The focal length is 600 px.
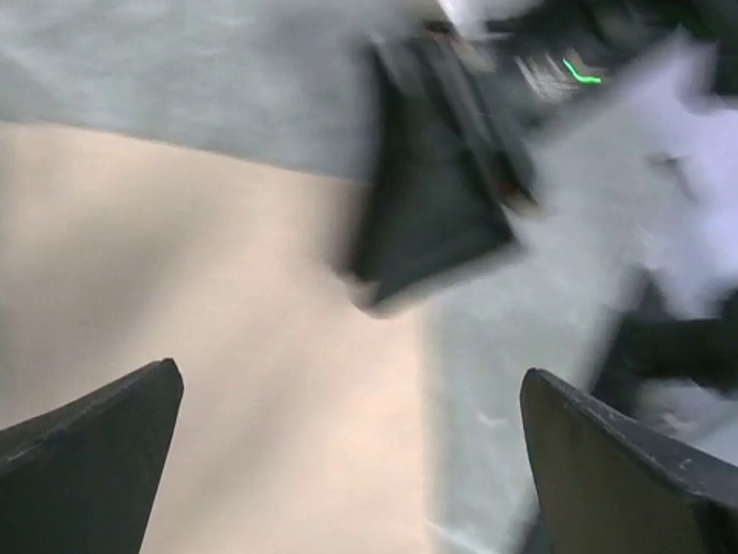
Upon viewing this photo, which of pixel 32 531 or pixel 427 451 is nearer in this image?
pixel 32 531

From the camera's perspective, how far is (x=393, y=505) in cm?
35.9

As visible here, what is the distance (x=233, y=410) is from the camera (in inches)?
11.97

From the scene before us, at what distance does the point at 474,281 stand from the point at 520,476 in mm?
150

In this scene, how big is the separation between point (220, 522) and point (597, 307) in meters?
0.397

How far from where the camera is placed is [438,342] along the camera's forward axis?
1.336 ft

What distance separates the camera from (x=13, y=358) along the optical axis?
24.5cm

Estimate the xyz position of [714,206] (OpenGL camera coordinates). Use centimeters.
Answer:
(43.7, 8.9, -75.8)

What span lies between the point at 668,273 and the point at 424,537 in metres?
0.443

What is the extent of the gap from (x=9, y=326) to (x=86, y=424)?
176 mm

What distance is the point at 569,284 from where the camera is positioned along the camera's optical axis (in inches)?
20.76

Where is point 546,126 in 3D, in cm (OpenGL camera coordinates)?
(8.2, 6.9, -27.9)

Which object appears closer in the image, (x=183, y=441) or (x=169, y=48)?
(x=183, y=441)

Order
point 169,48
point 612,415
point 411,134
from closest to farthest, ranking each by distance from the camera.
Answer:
point 612,415 < point 411,134 < point 169,48

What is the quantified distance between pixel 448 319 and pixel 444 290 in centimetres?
2.1

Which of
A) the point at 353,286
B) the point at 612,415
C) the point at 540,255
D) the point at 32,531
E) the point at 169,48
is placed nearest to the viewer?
the point at 32,531

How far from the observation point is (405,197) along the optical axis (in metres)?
0.269

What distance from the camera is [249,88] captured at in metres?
0.344

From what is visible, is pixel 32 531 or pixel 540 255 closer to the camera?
pixel 32 531

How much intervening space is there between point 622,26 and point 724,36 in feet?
0.135

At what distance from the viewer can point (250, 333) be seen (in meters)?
0.317

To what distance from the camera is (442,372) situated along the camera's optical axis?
0.406 metres

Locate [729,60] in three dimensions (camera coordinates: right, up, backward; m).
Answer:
(0.151, 0.090, -0.253)
